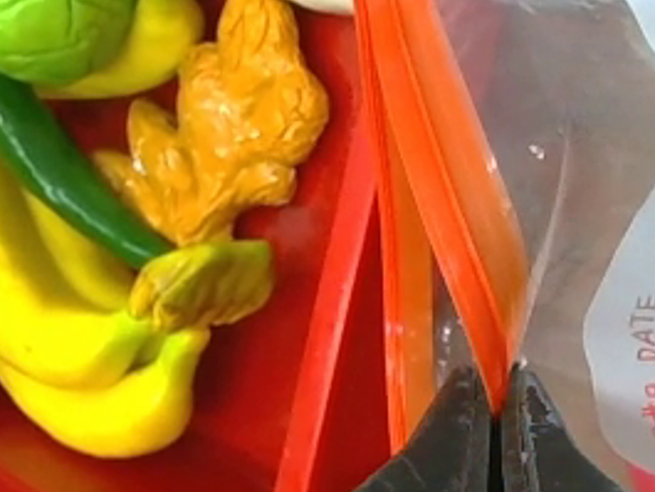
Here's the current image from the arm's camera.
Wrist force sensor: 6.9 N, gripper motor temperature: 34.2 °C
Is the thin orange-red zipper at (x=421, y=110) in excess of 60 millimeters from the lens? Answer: Yes
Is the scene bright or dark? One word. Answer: Bright
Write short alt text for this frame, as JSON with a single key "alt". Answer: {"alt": "Dark gripper jaws at the edge of a clear plastic bag, next to toy produce on a red surface"}
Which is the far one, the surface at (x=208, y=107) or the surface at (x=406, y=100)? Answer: The surface at (x=208, y=107)
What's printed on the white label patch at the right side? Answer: It has the word "DATE" in reddish lettering, turned sideways.
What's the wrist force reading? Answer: 6.9 N
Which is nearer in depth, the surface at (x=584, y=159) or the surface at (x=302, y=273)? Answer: The surface at (x=584, y=159)
